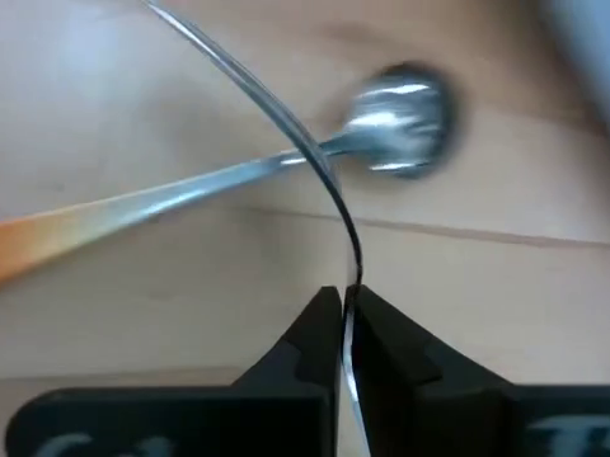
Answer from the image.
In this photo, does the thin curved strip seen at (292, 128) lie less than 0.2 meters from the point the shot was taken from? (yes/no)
Yes.
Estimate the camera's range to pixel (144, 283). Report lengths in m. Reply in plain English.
I'd say 0.111 meters.
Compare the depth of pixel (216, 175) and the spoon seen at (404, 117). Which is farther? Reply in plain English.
Looks like the spoon seen at (404, 117).
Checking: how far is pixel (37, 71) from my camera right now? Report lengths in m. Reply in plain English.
Roughly 0.098 meters.
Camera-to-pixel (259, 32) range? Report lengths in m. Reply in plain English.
The camera is 0.120 meters from pixel (259, 32).
